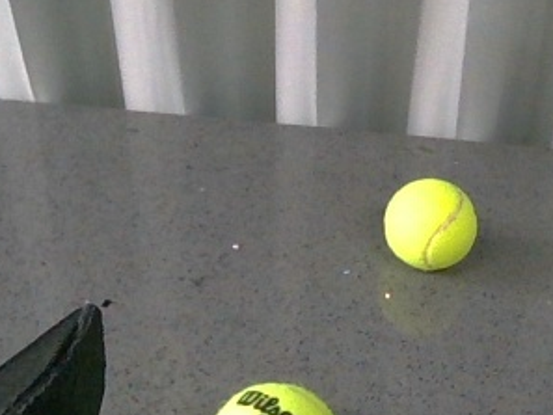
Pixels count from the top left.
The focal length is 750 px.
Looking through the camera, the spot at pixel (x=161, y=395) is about 44.8 centimetres away.
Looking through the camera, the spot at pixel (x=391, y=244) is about 54.4 centimetres away.
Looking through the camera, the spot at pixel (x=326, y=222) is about 59.9 centimetres away.
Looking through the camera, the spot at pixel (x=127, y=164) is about 67.7 centimetres away.
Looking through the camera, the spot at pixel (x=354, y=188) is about 64.1 centimetres away.
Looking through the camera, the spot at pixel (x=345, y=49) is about 69.5 centimetres away.
